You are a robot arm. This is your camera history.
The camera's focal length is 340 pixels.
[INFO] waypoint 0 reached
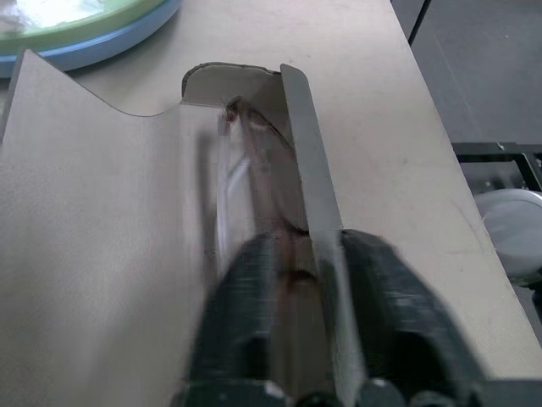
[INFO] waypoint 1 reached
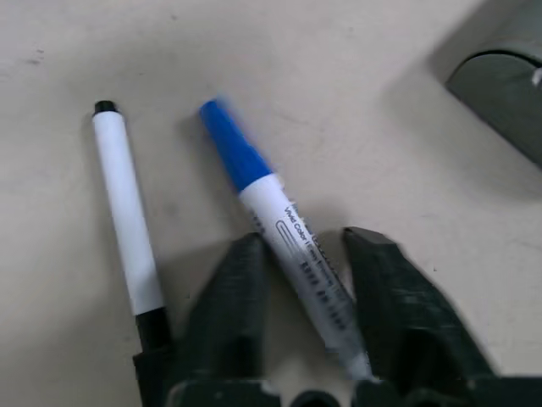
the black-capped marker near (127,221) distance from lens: 10.3 centimeters
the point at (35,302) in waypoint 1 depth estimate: 10.1 centimeters
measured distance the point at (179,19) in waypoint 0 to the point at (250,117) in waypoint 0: 8.5 centimeters
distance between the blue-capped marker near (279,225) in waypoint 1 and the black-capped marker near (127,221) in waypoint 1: 4.7 centimeters
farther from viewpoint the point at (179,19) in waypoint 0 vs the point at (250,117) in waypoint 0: the point at (179,19) in waypoint 0
